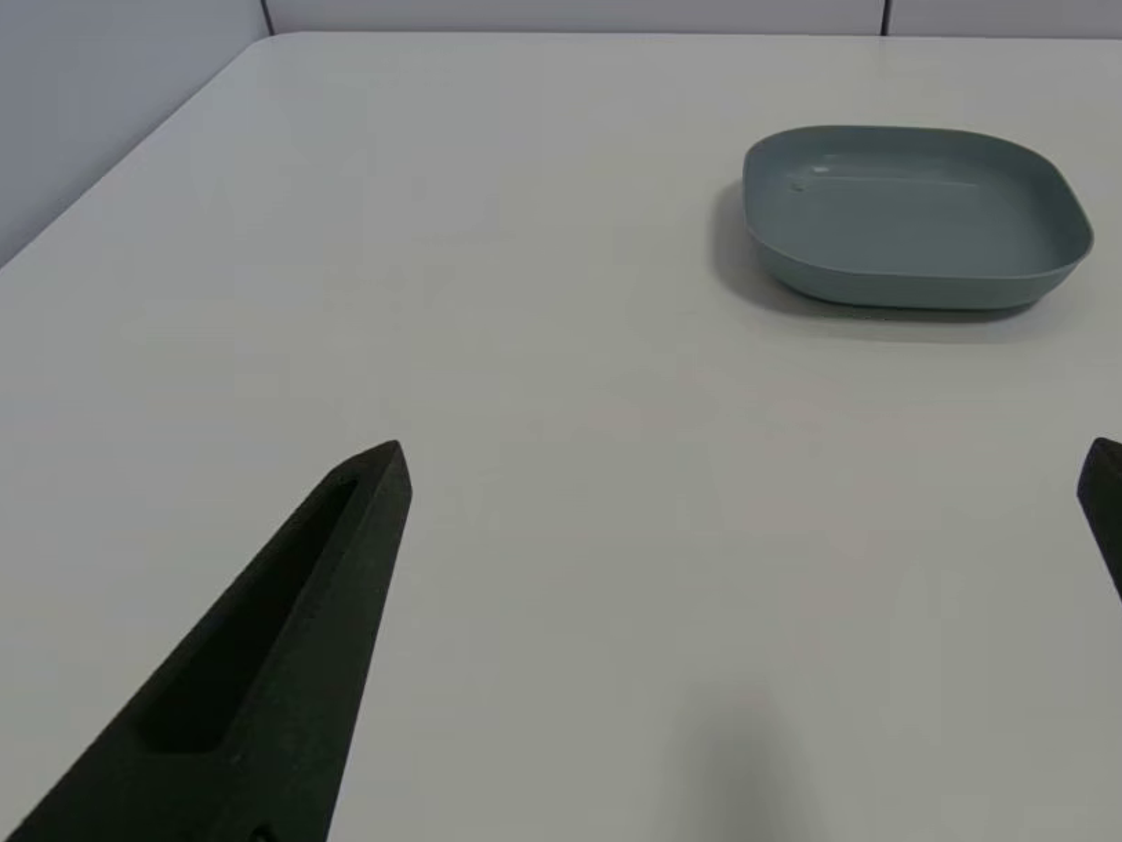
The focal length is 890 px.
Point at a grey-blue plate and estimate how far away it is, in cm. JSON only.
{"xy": [915, 213], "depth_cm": 38.9}
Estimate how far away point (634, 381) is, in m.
0.31
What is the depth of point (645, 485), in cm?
27.0
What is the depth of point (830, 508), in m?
0.26
